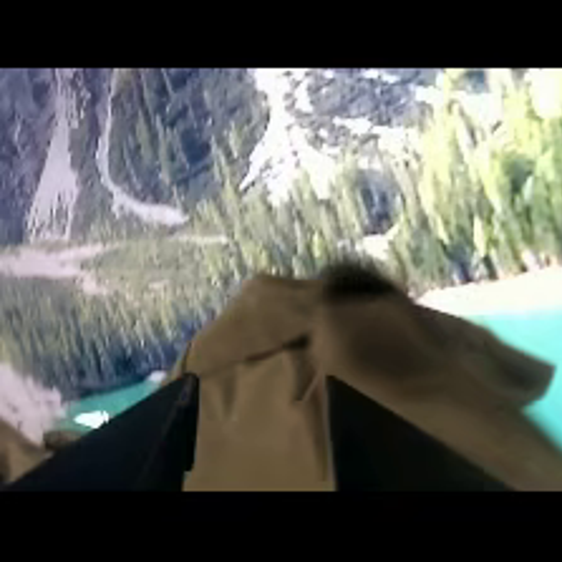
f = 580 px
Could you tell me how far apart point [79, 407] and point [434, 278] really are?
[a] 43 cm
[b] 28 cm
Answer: [b] 28 cm
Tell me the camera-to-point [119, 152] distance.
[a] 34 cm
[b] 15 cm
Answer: [a] 34 cm
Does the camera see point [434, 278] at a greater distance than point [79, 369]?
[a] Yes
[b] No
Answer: [b] No
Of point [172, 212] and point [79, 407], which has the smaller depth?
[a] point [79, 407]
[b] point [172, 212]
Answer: [b] point [172, 212]
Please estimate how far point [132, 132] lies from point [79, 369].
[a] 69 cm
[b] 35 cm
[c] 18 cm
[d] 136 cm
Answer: [c] 18 cm
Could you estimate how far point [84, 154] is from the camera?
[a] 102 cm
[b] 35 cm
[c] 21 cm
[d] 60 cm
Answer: [b] 35 cm
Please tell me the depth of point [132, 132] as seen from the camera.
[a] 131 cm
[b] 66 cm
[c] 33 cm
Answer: [c] 33 cm
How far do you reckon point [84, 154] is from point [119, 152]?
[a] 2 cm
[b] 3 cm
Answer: [b] 3 cm
